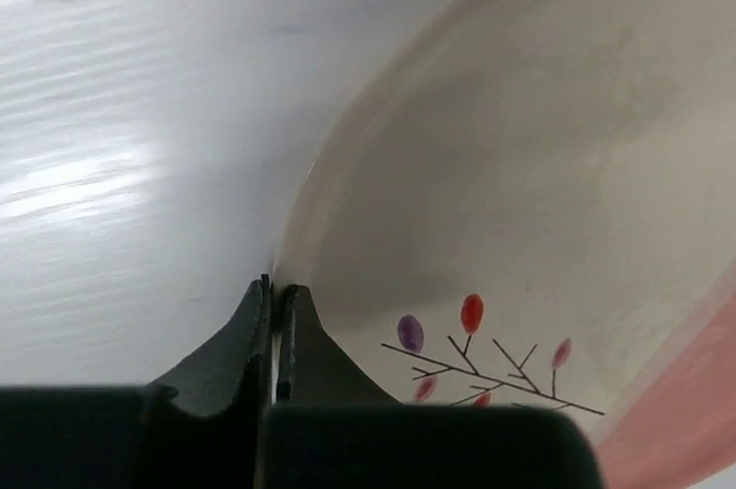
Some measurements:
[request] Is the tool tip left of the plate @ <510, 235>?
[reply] Yes
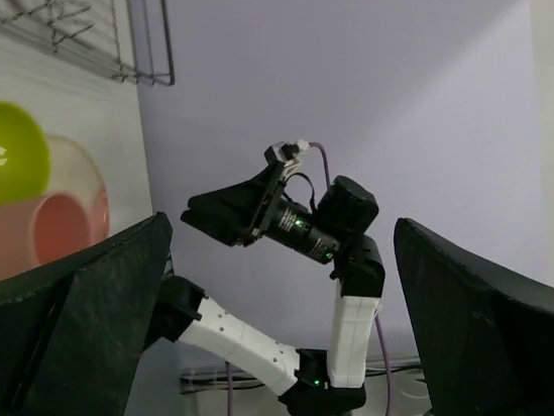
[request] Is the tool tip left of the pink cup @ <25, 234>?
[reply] No
